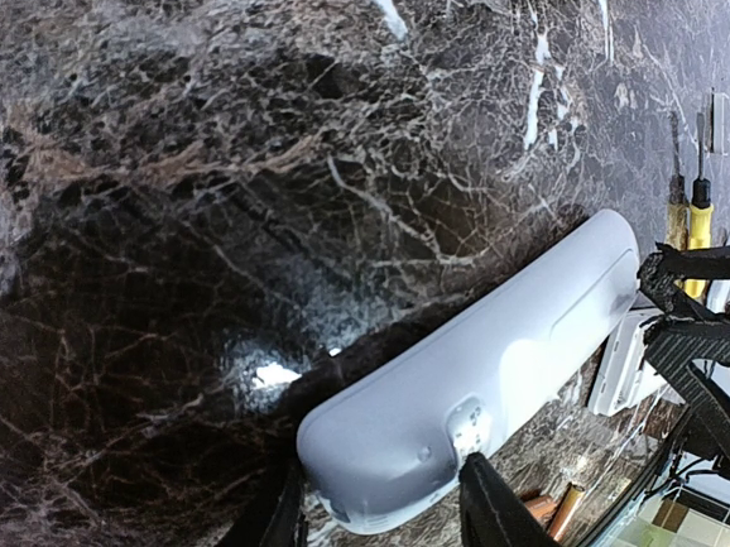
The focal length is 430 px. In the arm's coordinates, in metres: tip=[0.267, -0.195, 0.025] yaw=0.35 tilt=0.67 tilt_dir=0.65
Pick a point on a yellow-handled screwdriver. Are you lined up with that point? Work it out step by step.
Yellow-handled screwdriver: at (702, 209)
Going straight down, the gripper lands at: (383, 475)
Error right in the image ≈ 0.282 m
Error up in the image ≈ 0.038 m
Image right, in the arm's axes = (cos(yaw), sin(yaw)) = (cos(0.35), sin(0.35)) = (0.939, 0.343)
Image up, in the arm's axes = (-sin(yaw), cos(yaw)) = (-0.343, 0.939)
Move = error right × image right + error up × image up = 0.282 × (0.939, 0.343) + 0.038 × (-0.343, 0.939) = (0.252, 0.132) m
Target = tip + move = (0.267, -0.195) + (0.252, 0.132) = (0.519, -0.063) m
Distance to move = √(0.252² + 0.132²) = 0.284 m
Lined up (within 0.02 m)? 0.284 ≥ 0.02, so no
